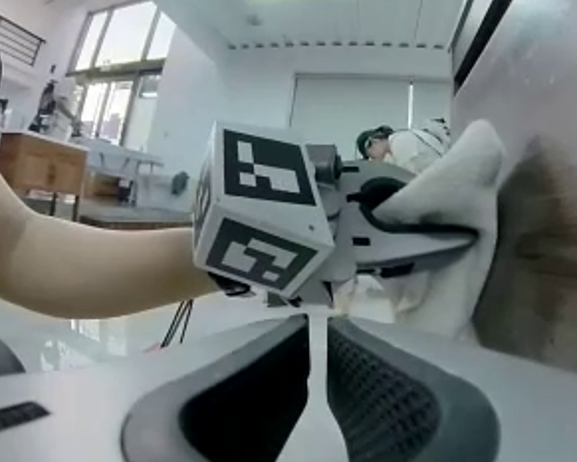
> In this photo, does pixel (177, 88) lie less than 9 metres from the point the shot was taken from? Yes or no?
Yes.
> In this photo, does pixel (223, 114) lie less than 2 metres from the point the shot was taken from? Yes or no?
No.
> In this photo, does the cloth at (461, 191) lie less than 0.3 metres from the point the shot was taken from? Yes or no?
Yes.
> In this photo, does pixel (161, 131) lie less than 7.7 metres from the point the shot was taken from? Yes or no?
Yes.
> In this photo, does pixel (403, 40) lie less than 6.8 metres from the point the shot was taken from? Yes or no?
Yes.
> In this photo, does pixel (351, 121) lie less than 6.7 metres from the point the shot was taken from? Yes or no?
Yes.
